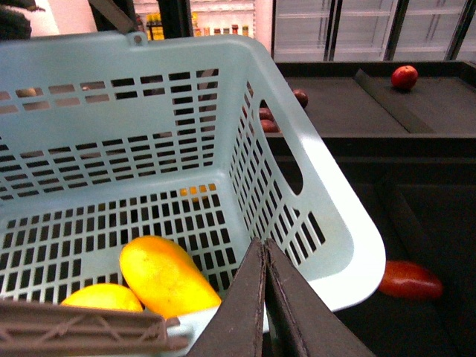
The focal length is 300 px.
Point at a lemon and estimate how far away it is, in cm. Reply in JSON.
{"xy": [159, 271], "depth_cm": 28.8}
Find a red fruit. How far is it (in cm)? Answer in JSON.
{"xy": [409, 280], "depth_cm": 50.6}
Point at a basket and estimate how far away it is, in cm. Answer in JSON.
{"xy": [137, 139], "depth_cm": 38.4}
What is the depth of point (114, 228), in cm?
38.0
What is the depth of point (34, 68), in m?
0.279
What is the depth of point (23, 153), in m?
0.341
